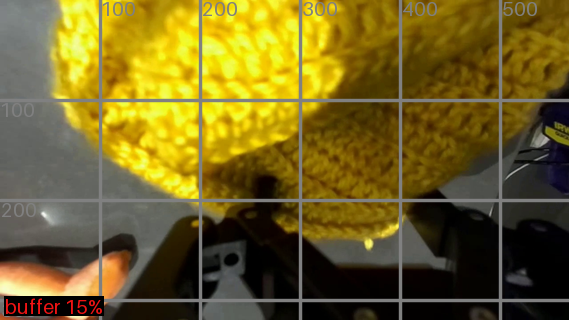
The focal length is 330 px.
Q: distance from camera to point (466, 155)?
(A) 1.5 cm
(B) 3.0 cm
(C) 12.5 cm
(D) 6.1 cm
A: (C)
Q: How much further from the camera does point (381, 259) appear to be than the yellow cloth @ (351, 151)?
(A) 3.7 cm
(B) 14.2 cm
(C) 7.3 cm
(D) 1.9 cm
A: (C)
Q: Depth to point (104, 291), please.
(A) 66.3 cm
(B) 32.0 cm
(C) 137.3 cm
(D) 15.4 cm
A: (D)
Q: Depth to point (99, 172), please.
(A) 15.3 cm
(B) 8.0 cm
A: (A)
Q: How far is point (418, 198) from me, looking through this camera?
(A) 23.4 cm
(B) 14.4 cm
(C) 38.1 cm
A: (B)
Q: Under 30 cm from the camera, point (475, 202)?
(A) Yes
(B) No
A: (A)
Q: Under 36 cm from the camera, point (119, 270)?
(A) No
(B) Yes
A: (B)
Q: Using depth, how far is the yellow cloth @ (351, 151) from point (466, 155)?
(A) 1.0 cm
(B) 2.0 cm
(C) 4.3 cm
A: (C)
